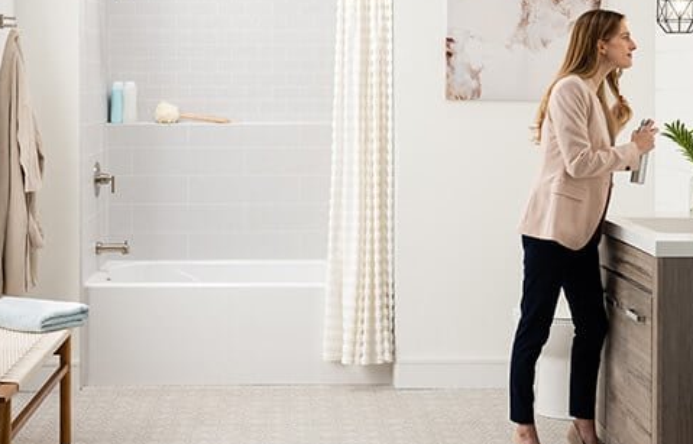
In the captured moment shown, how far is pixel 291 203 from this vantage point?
6590 mm

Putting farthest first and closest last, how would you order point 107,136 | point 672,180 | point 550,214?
point 107,136 → point 672,180 → point 550,214

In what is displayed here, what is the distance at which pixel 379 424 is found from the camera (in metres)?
4.96

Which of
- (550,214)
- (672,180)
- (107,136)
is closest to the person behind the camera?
(550,214)

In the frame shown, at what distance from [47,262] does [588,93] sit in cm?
265

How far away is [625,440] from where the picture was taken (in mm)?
4097

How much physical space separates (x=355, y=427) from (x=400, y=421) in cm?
20

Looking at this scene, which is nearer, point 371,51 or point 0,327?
point 0,327

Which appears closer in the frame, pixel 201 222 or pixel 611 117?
pixel 611 117

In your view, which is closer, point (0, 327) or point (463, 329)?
point (0, 327)

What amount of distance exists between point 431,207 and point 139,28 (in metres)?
2.03

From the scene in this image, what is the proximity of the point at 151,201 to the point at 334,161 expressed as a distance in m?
1.35

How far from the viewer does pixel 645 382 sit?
3.85 metres

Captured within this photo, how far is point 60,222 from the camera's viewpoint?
5.52 m

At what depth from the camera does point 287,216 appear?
6.60m

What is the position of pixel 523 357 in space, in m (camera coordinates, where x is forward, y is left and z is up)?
(4.27, -0.61, -0.47)

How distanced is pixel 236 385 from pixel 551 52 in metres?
2.06

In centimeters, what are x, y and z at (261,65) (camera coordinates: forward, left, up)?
(657, 46, 83)

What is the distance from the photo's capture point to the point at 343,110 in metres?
5.60

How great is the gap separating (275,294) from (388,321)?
531mm

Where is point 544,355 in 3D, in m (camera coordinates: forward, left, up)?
(4.49, -0.72, -0.48)

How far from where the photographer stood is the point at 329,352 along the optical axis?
5584mm

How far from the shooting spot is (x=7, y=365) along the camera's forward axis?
3867 millimetres
